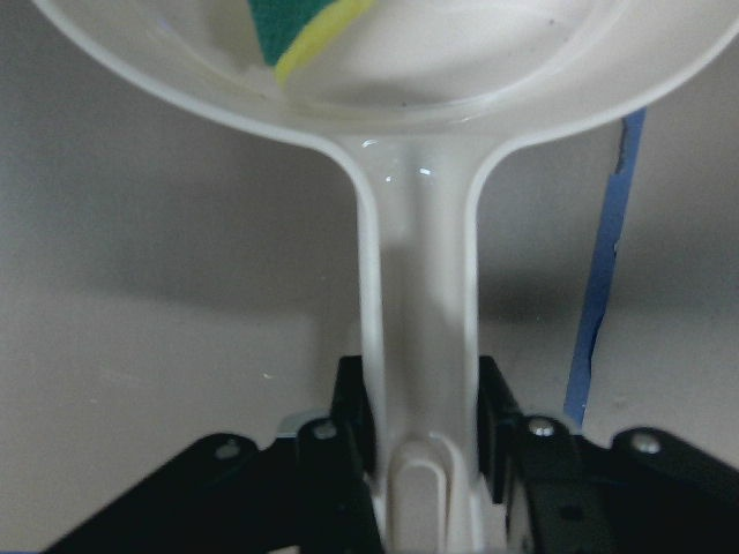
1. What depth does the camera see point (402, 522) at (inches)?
5.6in
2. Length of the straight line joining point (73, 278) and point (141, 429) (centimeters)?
6.2cm
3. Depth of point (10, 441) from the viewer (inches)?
7.9in
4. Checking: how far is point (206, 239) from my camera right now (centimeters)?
19.8cm
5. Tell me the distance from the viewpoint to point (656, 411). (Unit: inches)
9.1in
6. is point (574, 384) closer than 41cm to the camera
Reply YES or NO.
YES
